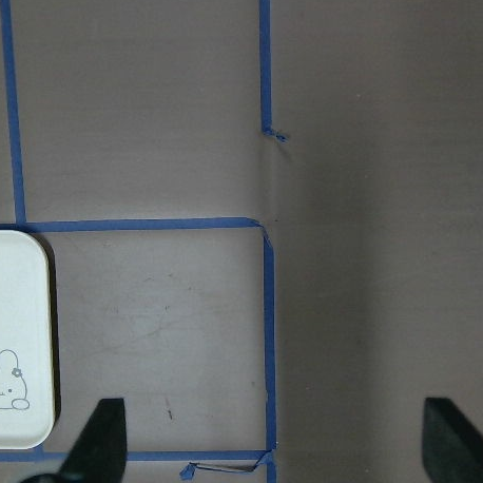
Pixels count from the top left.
left/right shift for the small long-eared drawing located at (0, 387) = 258mm to the left
jaw tips to the small long-eared drawing located at (0, 387) forward along the gripper's pointing direction = 317mm
